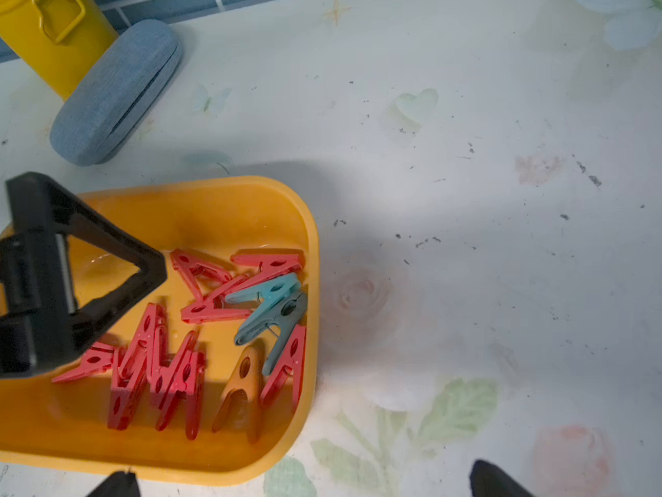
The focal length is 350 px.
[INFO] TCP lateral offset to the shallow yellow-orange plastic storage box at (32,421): left: 19.2 centimeters
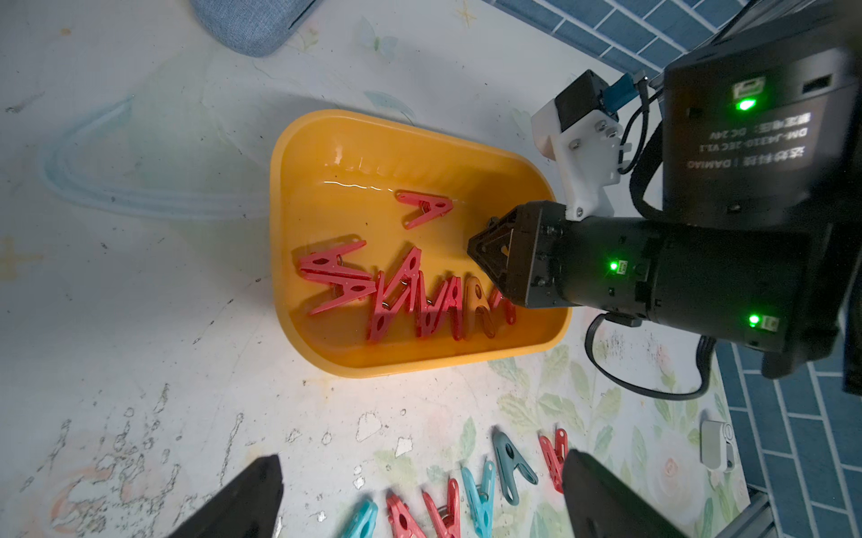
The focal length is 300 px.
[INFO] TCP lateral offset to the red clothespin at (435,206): right: 1.3 centimeters
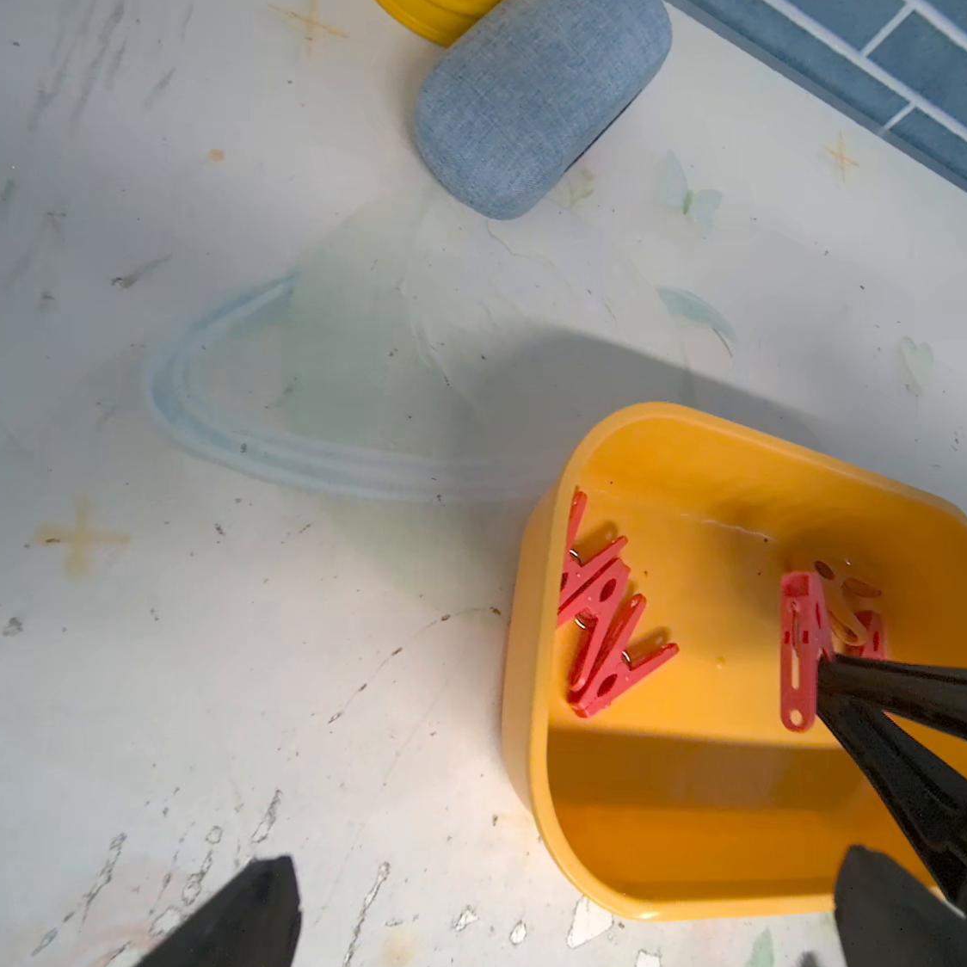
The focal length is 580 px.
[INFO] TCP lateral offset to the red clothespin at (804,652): right: 9.2 centimeters
